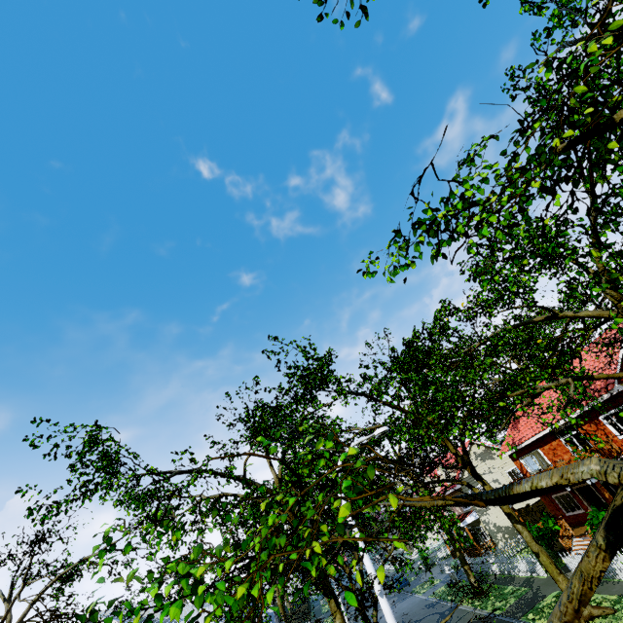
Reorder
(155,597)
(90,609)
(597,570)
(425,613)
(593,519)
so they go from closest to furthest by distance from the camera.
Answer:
(597,570)
(155,597)
(90,609)
(593,519)
(425,613)

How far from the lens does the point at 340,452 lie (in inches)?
134

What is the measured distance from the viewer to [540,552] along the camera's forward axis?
14750mm

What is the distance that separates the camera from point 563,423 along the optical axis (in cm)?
2152

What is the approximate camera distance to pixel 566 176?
3.93m

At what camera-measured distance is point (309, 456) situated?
13.4ft

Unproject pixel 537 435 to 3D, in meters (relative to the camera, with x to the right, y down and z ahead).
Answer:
(16.78, 9.20, 23.09)

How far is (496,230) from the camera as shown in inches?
187

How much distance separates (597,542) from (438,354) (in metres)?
13.8

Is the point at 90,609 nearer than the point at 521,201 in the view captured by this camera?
Yes

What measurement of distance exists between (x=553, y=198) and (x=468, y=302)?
30.7ft

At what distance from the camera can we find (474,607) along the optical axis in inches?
828

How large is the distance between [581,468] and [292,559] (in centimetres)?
270

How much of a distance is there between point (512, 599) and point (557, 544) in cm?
646

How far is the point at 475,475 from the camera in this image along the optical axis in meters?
17.2

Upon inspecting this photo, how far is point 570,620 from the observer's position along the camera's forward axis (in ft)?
5.94

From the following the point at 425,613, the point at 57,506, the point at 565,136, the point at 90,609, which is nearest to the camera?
the point at 90,609

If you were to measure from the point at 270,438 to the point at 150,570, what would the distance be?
1284 cm

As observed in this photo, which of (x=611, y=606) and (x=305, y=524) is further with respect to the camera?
(x=611, y=606)

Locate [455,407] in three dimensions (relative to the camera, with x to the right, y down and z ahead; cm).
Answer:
(473, 316, 1027)

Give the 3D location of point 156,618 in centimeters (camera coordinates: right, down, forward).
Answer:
(-1297, 2565, 2602)

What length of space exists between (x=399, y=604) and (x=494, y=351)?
34063mm

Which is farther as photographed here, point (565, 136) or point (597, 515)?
point (597, 515)
